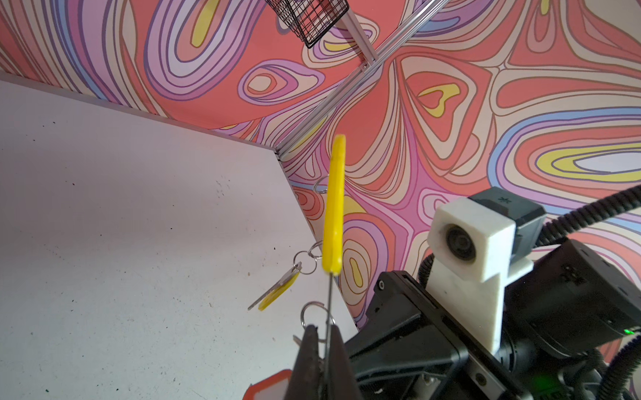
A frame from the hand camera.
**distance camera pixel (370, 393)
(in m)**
~0.151 m

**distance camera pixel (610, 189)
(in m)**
~0.530 m

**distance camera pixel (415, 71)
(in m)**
~0.744 m

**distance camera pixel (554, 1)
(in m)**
~0.584 m

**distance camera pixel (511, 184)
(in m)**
~0.618 m

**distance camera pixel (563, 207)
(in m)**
~0.569 m

